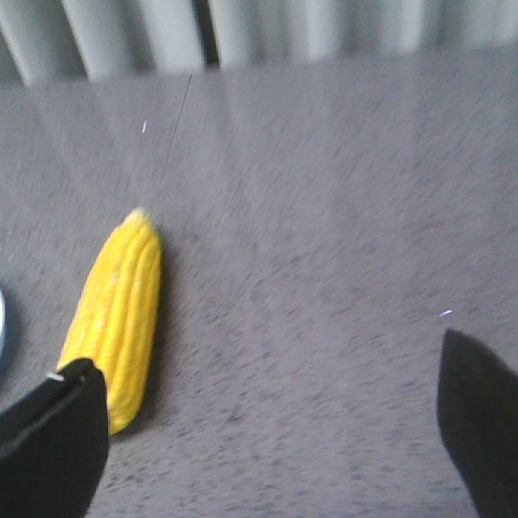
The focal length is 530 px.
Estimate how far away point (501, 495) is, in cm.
9.1
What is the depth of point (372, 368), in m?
0.33
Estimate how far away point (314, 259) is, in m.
0.40
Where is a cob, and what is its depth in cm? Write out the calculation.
Location: (113, 324)
Opposite edges: (77, 311), (154, 326)
Apparent size = sqrt((154 - 77)^2 + (326 - 311)^2) = 78 px
Real size ≈ 4.7 cm
Depth = focal length * real size / apparent size = 530 * 4.7 / 78 = 31.9 cm
